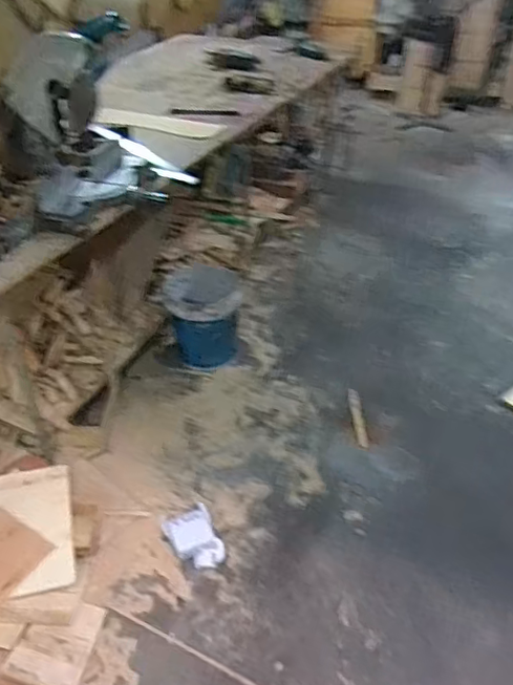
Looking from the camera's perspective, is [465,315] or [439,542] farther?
[465,315]

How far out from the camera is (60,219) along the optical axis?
1505 millimetres

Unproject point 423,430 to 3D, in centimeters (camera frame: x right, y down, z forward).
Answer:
(53.1, 28.2, 194.9)

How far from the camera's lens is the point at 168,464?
1.886 metres

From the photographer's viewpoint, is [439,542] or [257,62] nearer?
[439,542]

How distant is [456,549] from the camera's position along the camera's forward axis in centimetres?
165.2

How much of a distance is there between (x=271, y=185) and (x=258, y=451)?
1.291m

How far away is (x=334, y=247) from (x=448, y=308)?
60.2 cm

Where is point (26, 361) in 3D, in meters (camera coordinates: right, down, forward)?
(-0.675, 0.055, 1.749)

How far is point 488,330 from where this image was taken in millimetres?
2355

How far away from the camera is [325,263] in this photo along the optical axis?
2.656 meters

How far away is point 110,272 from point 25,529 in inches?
34.19

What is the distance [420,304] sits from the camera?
2470mm

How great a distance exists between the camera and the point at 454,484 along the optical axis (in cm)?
179.1

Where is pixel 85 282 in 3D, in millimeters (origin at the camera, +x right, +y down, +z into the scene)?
(-576, -201, 2019)

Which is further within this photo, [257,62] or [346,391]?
[257,62]

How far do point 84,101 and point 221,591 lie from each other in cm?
130.8

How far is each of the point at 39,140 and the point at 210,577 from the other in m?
1.268

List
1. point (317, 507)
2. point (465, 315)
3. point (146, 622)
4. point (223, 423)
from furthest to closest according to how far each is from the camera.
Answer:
point (465, 315), point (223, 423), point (317, 507), point (146, 622)

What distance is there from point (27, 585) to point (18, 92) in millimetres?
1244

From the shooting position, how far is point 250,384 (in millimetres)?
2159

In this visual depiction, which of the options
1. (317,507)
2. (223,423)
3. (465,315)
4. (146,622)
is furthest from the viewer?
(465,315)

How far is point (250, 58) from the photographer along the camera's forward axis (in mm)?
2635
